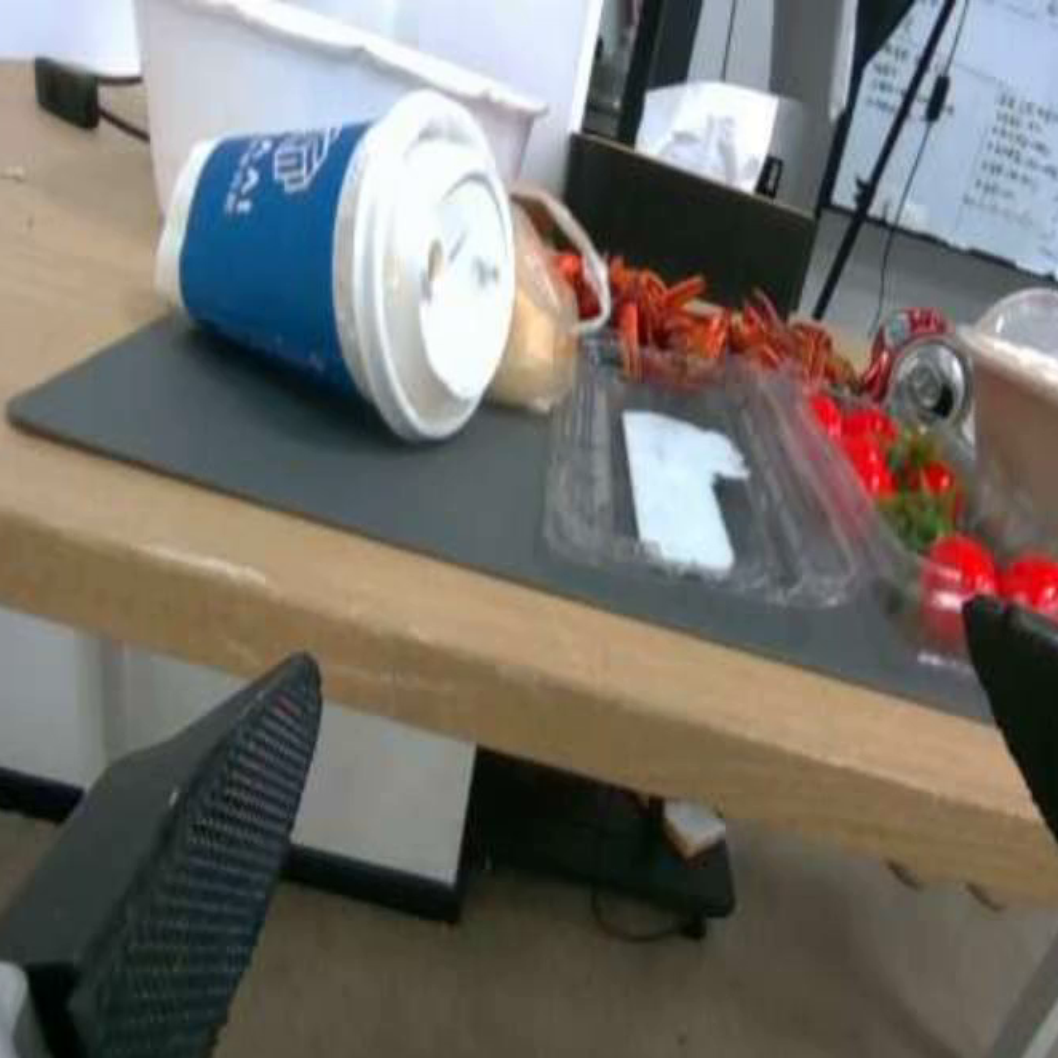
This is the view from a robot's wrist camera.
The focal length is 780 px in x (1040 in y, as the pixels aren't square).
distance camera the blue paper cup
Answer: 23.1 centimetres
What is the real-world size of the blue paper cup at its longest?
Answer: 12.2 centimetres
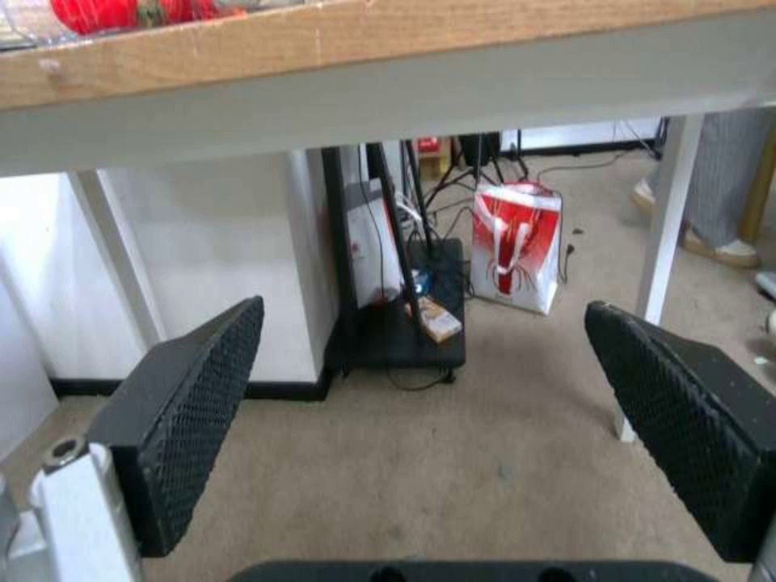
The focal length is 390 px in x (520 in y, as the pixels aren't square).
distance camera the red-and-white shopping bag
Answer: 126.7 centimetres
